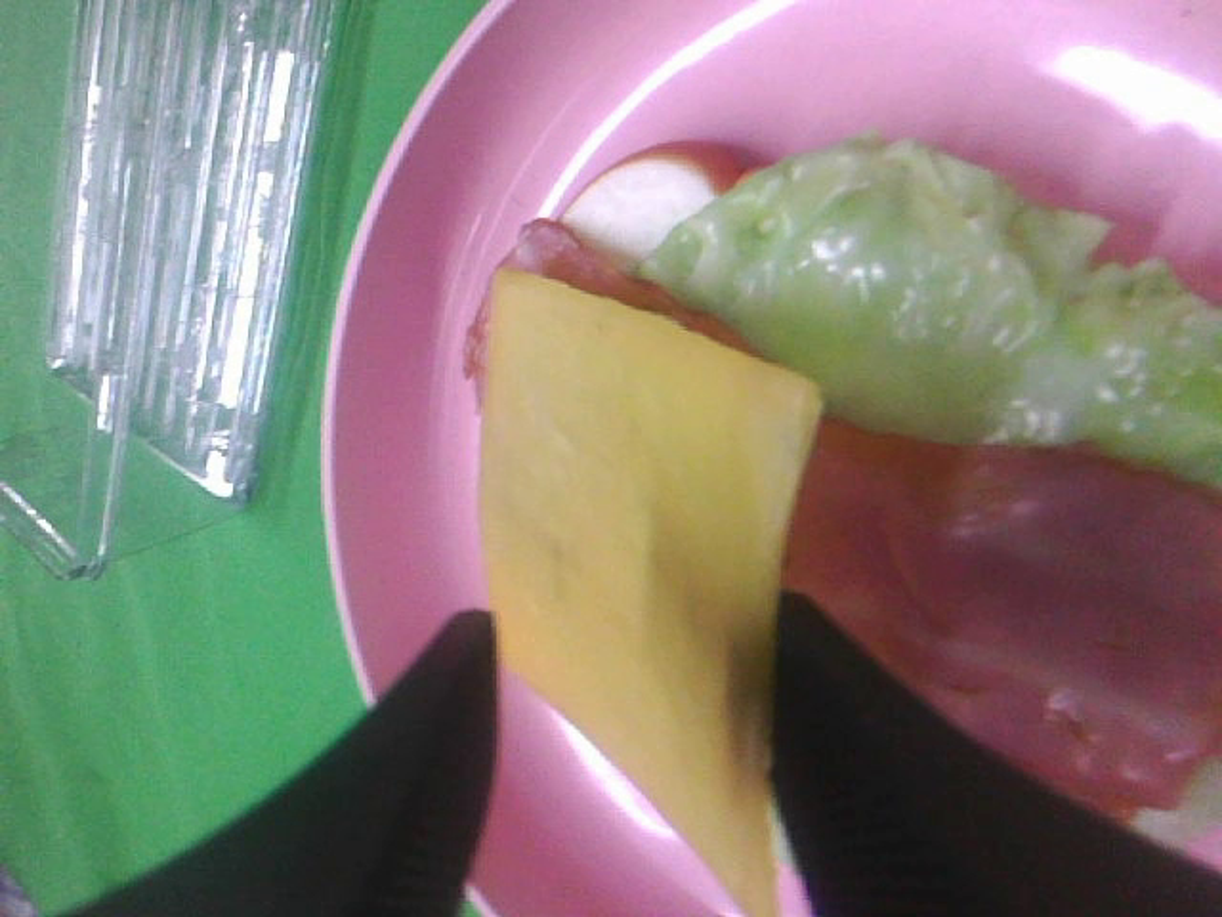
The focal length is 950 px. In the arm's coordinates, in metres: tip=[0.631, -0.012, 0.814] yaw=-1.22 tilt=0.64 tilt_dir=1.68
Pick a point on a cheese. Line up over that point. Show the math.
Cheese: pixel (621, 574)
Where the gripper would land: (667, 636)
Error right in the picture ≈ -0.012 m
Error up in the picture ≈ 0.004 m
Picture right, in the arm's axes = (cos(yaw), sin(yaw)) = (cos(-1.22), sin(-1.22)) = (0.344, -0.939)
Picture up, in the arm's axes = (-sin(yaw), cos(yaw)) = (0.939, 0.344)
Move = error right × picture right + error up × picture up = -0.012 × (0.344, -0.939) + 0.004 × (0.939, 0.344) = (0.000, 0.013) m
New position = tip + move = (0.631, -0.012) + (0.000, 0.013) = (0.631, 0.001) m
Length of the move = √(0.000² + 0.013²) = 0.013 m
Already lined up (within 0.02 m)? 0.013 < 0.02, so yes
